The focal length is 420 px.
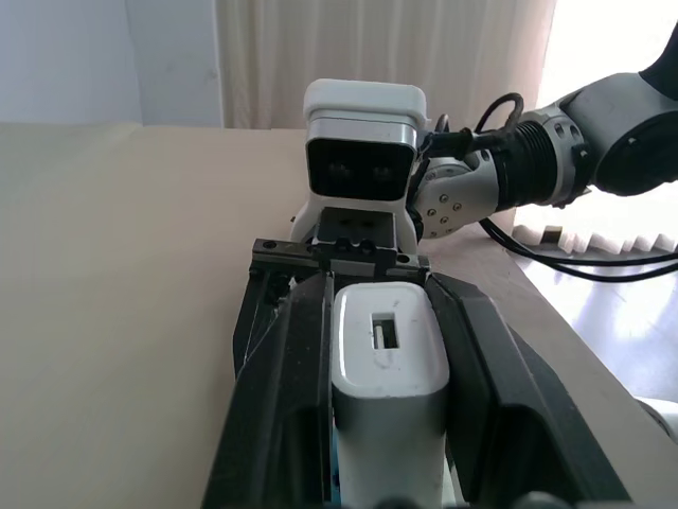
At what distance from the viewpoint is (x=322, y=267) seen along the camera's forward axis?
185 mm

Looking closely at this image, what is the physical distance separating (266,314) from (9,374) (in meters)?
0.131

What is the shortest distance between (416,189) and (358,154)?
4.64 inches

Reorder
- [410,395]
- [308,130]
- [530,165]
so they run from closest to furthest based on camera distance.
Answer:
[410,395]
[308,130]
[530,165]

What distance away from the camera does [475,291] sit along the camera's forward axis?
0.086 metres

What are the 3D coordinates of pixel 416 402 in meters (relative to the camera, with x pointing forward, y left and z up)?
(0.070, -0.013, -0.025)

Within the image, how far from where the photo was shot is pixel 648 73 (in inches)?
10.43

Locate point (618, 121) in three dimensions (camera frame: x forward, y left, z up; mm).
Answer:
(261, -175, 85)

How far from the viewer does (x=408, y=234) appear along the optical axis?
21.0cm

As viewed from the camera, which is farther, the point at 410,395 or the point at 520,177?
the point at 520,177

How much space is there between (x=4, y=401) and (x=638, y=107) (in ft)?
1.225

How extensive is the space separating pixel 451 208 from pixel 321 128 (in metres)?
0.150

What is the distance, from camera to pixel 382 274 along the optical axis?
7.23 inches

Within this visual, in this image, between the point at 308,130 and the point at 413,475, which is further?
the point at 308,130

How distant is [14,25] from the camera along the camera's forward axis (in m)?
0.847

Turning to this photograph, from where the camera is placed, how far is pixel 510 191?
276 millimetres

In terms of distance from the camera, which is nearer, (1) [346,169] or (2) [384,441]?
(2) [384,441]

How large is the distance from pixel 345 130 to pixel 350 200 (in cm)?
4.7

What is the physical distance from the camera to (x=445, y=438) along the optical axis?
0.081 meters

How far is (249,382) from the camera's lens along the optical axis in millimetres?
66

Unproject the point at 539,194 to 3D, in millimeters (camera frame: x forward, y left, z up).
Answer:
(281, -135, 42)

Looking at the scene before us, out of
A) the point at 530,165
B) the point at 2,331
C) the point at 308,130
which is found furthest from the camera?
the point at 530,165

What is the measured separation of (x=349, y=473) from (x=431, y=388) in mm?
26
